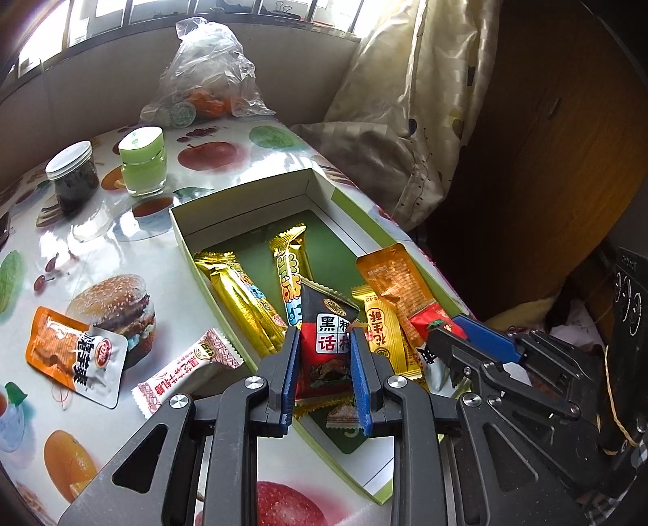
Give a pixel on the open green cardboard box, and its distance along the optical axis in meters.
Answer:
[242,194], 0.205 meters

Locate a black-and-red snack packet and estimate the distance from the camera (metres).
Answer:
(324,323), 0.116 metres

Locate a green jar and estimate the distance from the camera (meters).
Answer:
(143,159), 0.182 meters

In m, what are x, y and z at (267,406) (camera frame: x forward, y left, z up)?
(0.072, 0.018, -0.045)

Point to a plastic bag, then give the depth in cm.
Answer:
(207, 80), 27.0 cm

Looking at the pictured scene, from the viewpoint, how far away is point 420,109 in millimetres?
437

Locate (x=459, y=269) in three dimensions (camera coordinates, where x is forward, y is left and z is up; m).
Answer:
(0.848, -0.523, 0.008)

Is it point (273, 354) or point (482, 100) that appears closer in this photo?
point (273, 354)

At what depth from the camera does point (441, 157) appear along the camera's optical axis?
499 mm

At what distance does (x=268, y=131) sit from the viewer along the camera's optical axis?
1.147 ft

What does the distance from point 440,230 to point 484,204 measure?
0.659ft

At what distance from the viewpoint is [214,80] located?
0.896ft

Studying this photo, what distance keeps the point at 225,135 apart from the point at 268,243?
0.240 metres

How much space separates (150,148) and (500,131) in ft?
2.736

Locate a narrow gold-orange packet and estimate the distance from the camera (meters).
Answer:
(382,327), 0.166 meters

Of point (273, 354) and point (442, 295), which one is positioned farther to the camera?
point (442, 295)

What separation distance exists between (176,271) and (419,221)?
1.758ft

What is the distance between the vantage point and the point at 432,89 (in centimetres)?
41.2

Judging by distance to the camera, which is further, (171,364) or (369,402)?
(171,364)

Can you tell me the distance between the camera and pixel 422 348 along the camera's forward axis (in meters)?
0.153

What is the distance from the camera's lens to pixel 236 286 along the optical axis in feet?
0.498

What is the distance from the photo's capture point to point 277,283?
0.190 meters

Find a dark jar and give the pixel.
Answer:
(72, 177)
